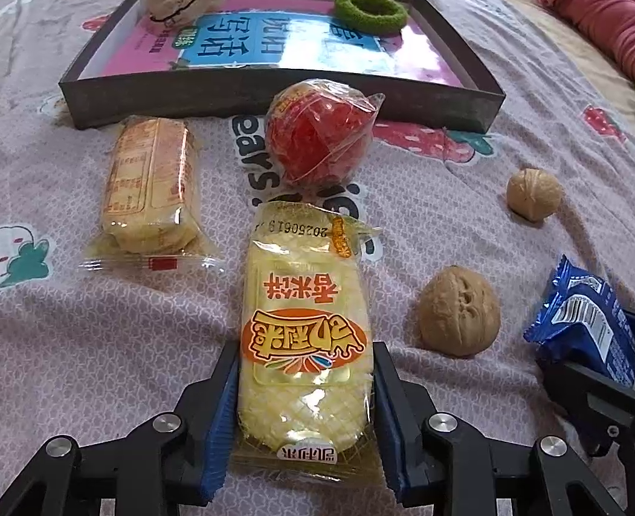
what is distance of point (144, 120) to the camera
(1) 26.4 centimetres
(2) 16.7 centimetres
2

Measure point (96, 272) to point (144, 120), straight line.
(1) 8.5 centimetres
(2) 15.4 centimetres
1

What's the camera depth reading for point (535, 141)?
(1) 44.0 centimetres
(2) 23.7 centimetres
2

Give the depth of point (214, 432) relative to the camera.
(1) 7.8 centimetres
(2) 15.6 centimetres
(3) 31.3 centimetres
1

